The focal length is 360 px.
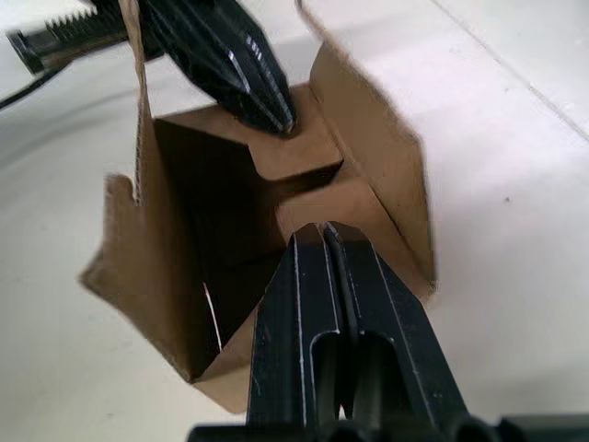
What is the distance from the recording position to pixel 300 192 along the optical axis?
132 mm

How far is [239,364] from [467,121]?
7.49 inches

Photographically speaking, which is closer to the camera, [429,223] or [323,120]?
[429,223]

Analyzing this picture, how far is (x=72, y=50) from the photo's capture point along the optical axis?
5.31 inches

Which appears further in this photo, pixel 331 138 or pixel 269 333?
pixel 331 138

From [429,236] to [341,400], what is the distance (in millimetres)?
53

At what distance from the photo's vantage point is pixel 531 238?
0.526 feet

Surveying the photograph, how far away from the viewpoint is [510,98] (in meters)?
0.21

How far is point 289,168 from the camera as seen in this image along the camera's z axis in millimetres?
132

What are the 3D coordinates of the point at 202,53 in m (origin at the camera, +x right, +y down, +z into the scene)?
(-0.032, -0.058, 0.124)

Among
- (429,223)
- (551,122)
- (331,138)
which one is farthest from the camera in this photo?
(551,122)

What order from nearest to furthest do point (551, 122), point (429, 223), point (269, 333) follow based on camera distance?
point (269, 333) < point (429, 223) < point (551, 122)

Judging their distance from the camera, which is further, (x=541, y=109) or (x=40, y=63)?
(x=541, y=109)

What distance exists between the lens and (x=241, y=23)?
13.1 cm

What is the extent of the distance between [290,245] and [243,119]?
75 millimetres

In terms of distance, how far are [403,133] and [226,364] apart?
0.07 m

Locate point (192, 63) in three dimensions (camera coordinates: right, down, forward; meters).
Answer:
(-0.037, -0.057, 0.128)

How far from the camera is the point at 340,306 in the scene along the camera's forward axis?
2.55 inches

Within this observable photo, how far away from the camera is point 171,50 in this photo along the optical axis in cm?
13.6

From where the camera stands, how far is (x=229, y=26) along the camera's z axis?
0.416ft

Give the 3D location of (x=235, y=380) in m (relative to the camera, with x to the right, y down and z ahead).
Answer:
(-0.015, 0.040, 0.090)

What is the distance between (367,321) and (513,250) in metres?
0.13
